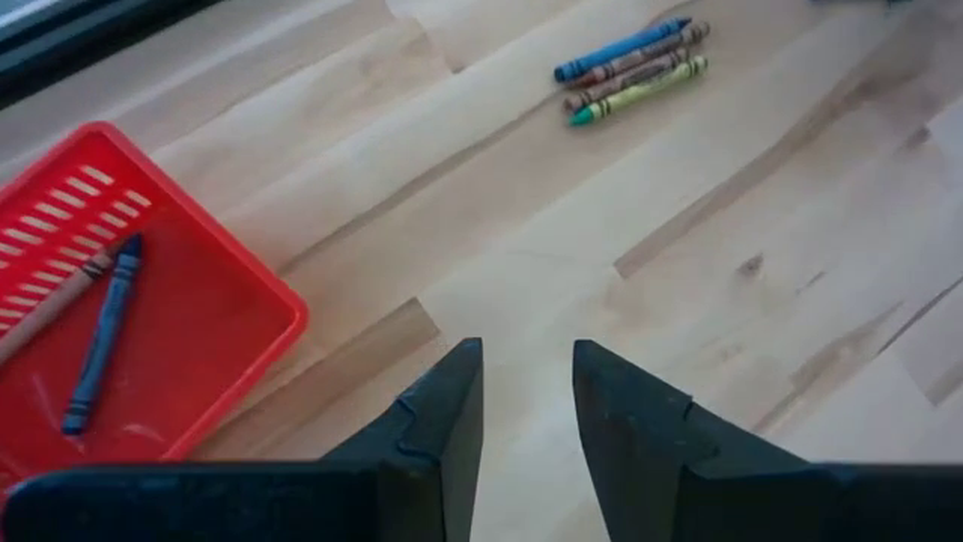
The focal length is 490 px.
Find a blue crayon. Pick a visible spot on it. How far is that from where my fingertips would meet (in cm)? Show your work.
Where the fingertips would meet: at (531, 361), depth ≈ 11.0 cm
Blue crayon: at (104, 339), depth ≈ 21.7 cm
Forward = object depth - fingertip depth = 21.7 - 11.0 = 10.7 cm
Right of the fingertips ≈ -18.2 cm
Down from the fingertips ≈ 0.9 cm
Straight-line distance = sqrt(forward^2 + right^2 + down^2) = sqrt(10.7^2 + (-18.2)^2 + 0.9^2) = 21.1 cm
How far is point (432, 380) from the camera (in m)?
0.083
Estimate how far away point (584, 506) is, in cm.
24.3
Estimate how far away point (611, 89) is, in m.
0.268
